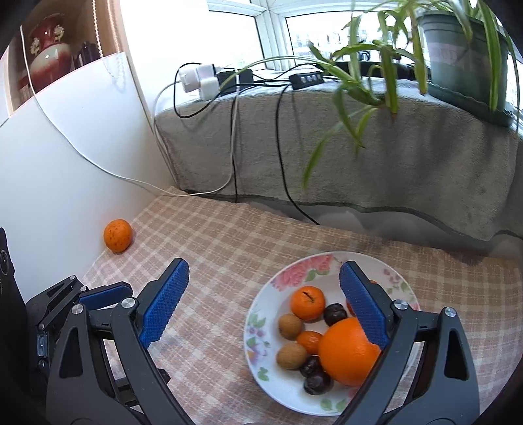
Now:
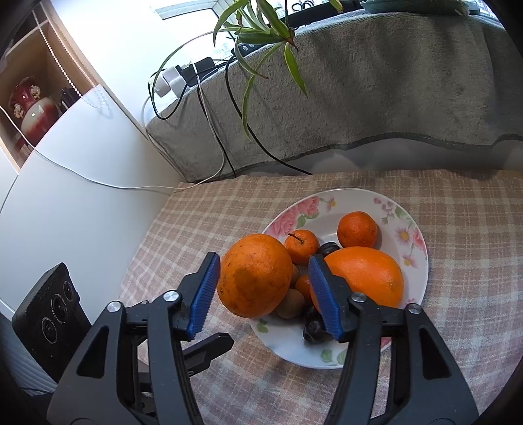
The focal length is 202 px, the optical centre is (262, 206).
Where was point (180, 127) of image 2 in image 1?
[195, 131]
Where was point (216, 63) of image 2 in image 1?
[256, 79]
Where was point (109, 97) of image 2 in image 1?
[129, 70]
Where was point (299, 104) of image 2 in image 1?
[335, 157]
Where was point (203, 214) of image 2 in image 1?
[194, 232]
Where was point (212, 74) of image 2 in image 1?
[255, 92]
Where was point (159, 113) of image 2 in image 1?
[177, 108]
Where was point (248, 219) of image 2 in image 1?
[247, 255]
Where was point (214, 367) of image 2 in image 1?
[194, 401]
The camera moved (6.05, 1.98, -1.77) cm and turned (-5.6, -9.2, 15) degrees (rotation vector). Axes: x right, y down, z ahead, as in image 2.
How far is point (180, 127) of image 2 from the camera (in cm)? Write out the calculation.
Match in image 1: (195, 131)
Lens distortion: too large to triangulate
Depth by eye: about 36.2 cm
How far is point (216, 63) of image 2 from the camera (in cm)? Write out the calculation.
Match in image 1: (256, 79)
Lens distortion: too large to triangulate
Depth by eye: about 31.3 cm
